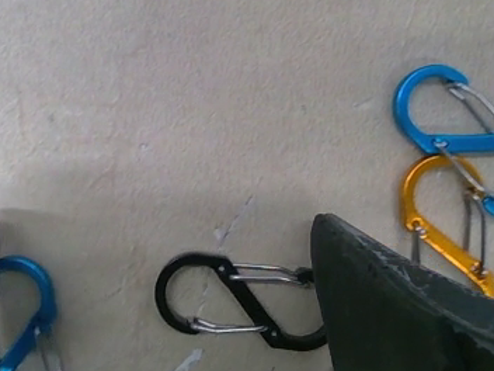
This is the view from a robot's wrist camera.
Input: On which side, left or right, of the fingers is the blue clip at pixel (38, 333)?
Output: Left.
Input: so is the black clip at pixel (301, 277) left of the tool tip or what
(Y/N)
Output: N.
